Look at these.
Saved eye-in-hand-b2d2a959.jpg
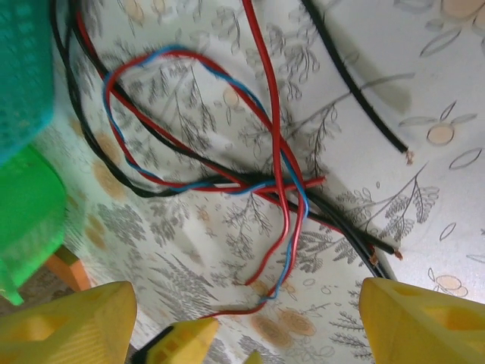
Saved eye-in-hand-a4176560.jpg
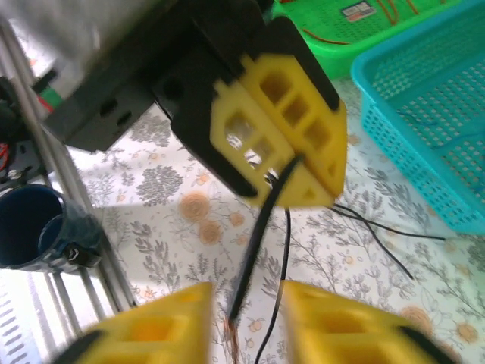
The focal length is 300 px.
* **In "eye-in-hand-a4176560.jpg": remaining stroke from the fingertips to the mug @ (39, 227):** 9.2 inches
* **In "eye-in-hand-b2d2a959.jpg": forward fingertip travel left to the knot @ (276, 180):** 2.2 inches
